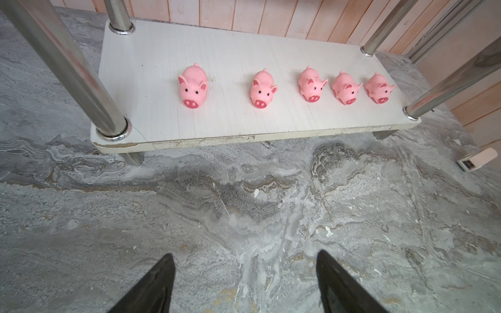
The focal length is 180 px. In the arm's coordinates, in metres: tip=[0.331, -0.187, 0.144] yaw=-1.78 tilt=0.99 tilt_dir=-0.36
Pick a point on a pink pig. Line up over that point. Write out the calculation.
Pink pig: at (194, 77)
Spot straight below the gripper: (220, 262)
Error right in the image: about -0.052 m
Error up in the image: about 0.170 m
Image right, in the arm's axes = (cos(yaw), sin(yaw)) = (cos(-1.78), sin(-1.78)) = (-0.208, -0.978)
Image up, in the arm's axes = (-sin(yaw), cos(yaw)) = (0.978, -0.208)
Move = error right * image right + error up * image up = -0.052 * (-0.208, -0.978) + 0.170 * (0.978, -0.208) = (0.177, 0.015) m
Goal = tip + move = (0.331, -0.187) + (0.177, 0.015) = (0.508, -0.172) m
Length of the move = sqrt(0.177^2 + 0.015^2) = 0.178 m
Lined up before moving (within 0.02 m)? 0.178 >= 0.02, so no
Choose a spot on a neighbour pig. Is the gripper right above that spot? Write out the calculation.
Neighbour pig: at (378, 87)
Spot straight below the gripper: (220, 262)
Error right in the image: about 0.232 m
Error up in the image: about 0.234 m
Image right, in the arm's axes = (cos(yaw), sin(yaw)) = (cos(-1.78), sin(-1.78)) = (-0.208, -0.978)
Image up, in the arm's axes = (-sin(yaw), cos(yaw)) = (0.978, -0.208)
Move = error right * image right + error up * image up = 0.232 * (-0.208, -0.978) + 0.234 * (0.978, -0.208) = (0.181, -0.276) m
Goal = tip + move = (0.331, -0.187) + (0.181, -0.276) = (0.512, -0.463) m
Length of the move = sqrt(0.181^2 + (-0.276)^2) = 0.330 m
Lined up (within 0.02 m)? 0.330 >= 0.02, so no
